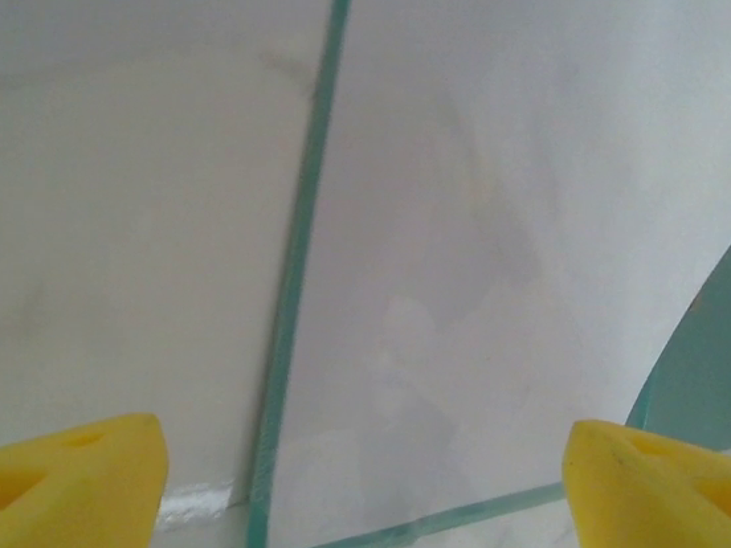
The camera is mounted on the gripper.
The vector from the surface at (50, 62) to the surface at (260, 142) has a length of 2 inches.
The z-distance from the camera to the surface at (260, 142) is 5 inches.
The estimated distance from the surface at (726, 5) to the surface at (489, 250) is 9 inches.
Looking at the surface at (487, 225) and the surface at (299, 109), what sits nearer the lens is the surface at (299, 109).
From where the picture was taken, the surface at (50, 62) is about 4 inches away.
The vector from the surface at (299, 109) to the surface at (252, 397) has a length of 3 inches.
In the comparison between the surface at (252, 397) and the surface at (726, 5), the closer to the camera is the surface at (252, 397).
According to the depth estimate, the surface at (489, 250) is 8 inches from the camera.
